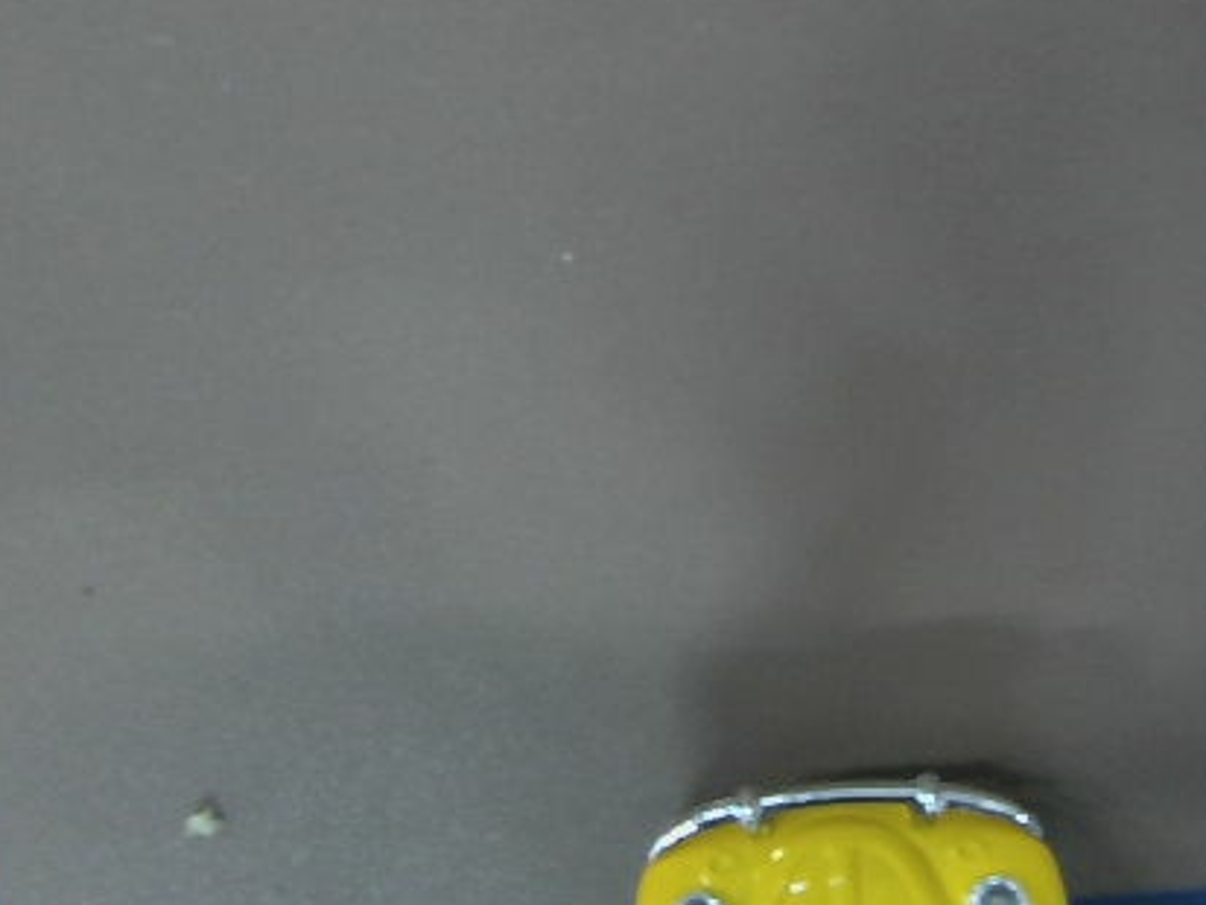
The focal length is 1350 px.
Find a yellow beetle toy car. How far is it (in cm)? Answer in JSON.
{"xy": [857, 897], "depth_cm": 13.8}
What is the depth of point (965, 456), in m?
0.15
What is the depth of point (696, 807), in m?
0.17
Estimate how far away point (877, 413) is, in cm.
15.1
